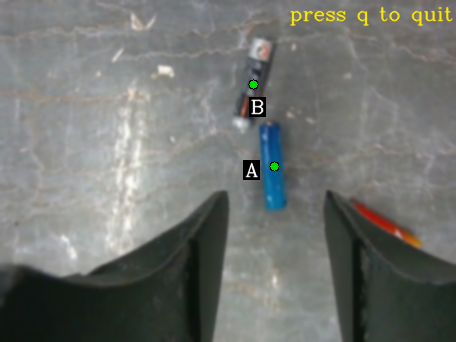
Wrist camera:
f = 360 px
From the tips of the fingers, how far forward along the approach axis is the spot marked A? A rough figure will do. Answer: 26 mm in the pointing direction.
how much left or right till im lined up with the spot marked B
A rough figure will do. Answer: 10 mm left.
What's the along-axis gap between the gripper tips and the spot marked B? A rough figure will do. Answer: Around 51 mm forward.
